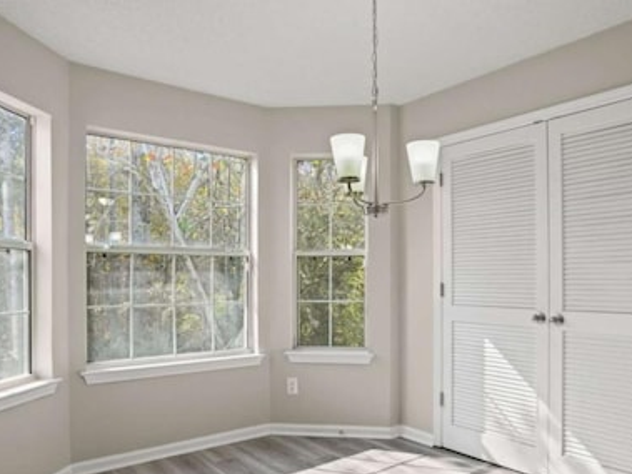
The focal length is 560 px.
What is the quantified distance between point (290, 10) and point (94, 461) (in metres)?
2.93

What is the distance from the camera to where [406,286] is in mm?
4289

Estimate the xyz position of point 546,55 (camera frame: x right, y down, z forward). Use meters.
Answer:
(1.38, -1.08, 3.41)

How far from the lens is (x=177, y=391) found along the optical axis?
12.9 ft

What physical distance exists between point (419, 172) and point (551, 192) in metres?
1.33

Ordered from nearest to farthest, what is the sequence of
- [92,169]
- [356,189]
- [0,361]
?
[356,189] < [0,361] < [92,169]

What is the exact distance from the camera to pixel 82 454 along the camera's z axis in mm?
3534

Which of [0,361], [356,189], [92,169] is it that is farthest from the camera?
[92,169]

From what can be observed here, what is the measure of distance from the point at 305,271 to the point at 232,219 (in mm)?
691

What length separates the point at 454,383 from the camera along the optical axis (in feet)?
12.7

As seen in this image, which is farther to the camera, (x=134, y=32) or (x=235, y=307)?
(x=235, y=307)

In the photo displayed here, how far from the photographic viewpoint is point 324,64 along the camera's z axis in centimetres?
360

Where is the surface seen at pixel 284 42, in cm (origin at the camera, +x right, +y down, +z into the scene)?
(-18, -109, 329)

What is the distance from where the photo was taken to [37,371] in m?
3.33

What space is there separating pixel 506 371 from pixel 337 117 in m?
2.24

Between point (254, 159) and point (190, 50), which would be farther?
point (254, 159)

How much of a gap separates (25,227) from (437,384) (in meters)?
2.86

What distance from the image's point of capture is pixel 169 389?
3.89 metres

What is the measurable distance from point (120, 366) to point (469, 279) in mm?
2408

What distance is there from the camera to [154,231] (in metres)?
3.97

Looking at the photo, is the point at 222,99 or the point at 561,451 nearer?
the point at 561,451

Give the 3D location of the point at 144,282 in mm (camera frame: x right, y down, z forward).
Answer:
(-1176, 321, 3907)

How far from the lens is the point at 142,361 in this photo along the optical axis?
3848mm
